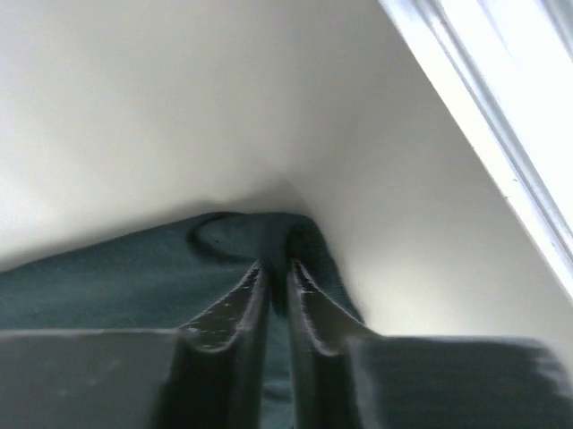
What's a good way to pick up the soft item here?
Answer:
Pinch the raised fold gently between the fingers and lift slowly.
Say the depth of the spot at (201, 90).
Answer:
0.129 meters.
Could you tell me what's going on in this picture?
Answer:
A dark, greenish-black piece of fabric lies on a pale, smooth surface, with a fold or bunched-up part near the middle. The dark fingers of a gripper reach in from the bottom edge, and a shiny, light-coloured strip runs diagonally across the upper right corner.
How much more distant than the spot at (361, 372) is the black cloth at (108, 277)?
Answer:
0.141 meters.
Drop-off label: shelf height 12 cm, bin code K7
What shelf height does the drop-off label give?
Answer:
12 cm
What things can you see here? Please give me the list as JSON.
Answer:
["dark cloth", "pale surface", "shiny light-coloured strip", "gripper fingers"]
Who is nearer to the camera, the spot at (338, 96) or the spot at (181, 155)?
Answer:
The spot at (338, 96).
